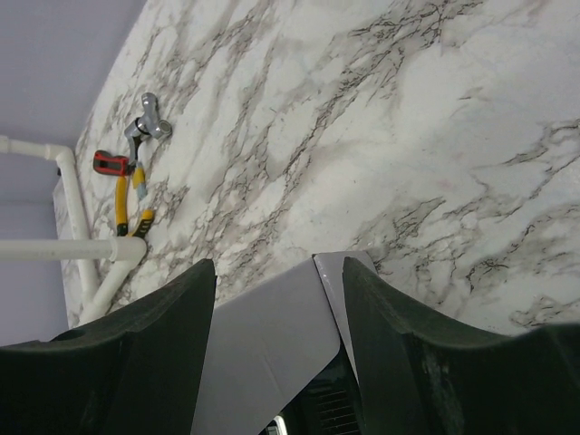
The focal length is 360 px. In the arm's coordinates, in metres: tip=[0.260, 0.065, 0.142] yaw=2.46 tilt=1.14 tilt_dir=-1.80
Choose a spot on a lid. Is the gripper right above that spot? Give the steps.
Lid: at (263, 353)
Spot straight below the gripper: (416, 258)
Error right in the image ≈ -0.019 m
Error up in the image ≈ -0.041 m
Image right, in the arm's axes = (cos(yaw), sin(yaw)) = (cos(2.46), sin(2.46)) = (-0.777, 0.630)
Image up, in the arm's axes = (-sin(yaw), cos(yaw)) = (-0.630, -0.777)
Move = error right × image right + error up × image up = -0.019 × (-0.777, 0.630) + (-0.041) × (-0.630, -0.777) = (0.041, 0.020) m
Goal = tip + move = (0.260, 0.065) + (0.041, 0.020) = (0.301, 0.085) m
Distance to move = √(0.041² + 0.020²) = 0.046 m
Lined up (within 0.02 m)? 0.046 ≥ 0.02, so no
